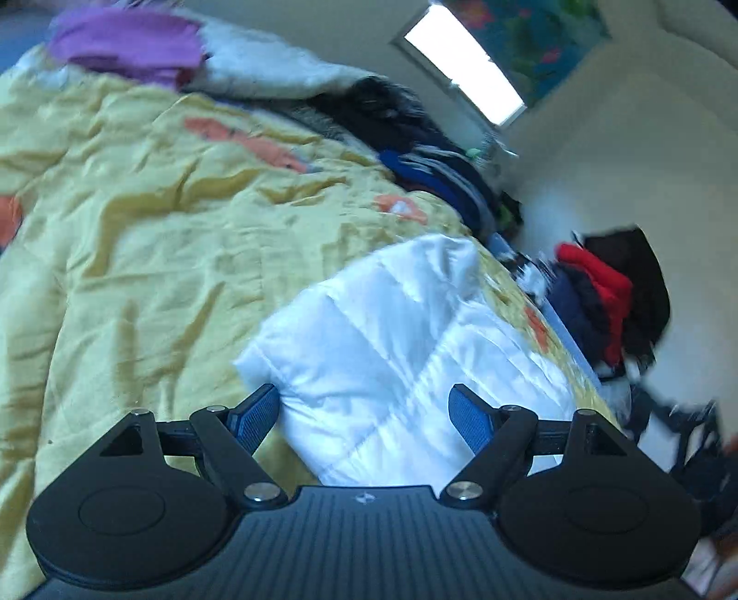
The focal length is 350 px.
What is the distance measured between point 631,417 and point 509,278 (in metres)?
1.60

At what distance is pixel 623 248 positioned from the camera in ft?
4.75

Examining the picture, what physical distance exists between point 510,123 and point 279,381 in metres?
2.68

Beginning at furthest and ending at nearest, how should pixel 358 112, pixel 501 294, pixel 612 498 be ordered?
pixel 358 112
pixel 501 294
pixel 612 498

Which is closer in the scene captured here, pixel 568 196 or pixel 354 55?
pixel 354 55

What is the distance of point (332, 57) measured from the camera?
59.44 inches

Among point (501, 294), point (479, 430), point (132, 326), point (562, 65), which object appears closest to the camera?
point (479, 430)

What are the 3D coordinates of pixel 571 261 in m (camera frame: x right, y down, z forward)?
(1.131, -0.247, 1.620)

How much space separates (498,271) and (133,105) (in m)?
0.72

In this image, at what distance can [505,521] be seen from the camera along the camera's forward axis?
4.9 cm

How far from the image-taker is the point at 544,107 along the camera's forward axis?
2051 millimetres

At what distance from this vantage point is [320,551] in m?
0.04

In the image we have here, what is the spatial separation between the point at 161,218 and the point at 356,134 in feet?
2.26

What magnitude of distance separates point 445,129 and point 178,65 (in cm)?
206.9

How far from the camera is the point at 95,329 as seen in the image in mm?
125

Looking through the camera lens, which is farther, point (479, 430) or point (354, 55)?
point (354, 55)

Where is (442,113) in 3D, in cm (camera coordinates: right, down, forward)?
(51.9, -126.9, 196.8)

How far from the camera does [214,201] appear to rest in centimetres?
26.1

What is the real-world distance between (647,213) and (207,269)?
2.68m

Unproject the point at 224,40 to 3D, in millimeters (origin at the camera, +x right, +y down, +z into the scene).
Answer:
(-310, -595, 551)

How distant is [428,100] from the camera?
6.145 ft

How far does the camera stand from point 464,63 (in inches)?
67.90
